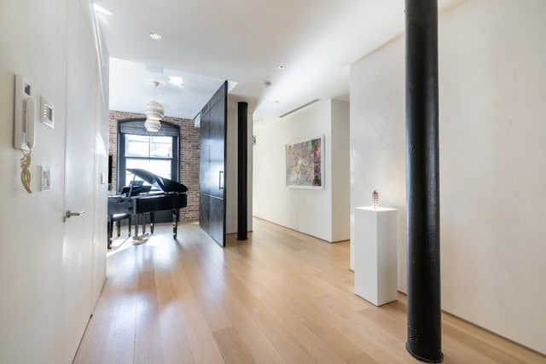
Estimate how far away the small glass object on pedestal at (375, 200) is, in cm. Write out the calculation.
Opposite edges: (375, 189), (375, 208)
True span ≈ 21.4 cm
Span in the image = 208 − 189 = 19 px
Focal length ≈ 240 px
Depth = focal length × true span / span in the image = 240 × 21.4 / 19 = 270.3 cm
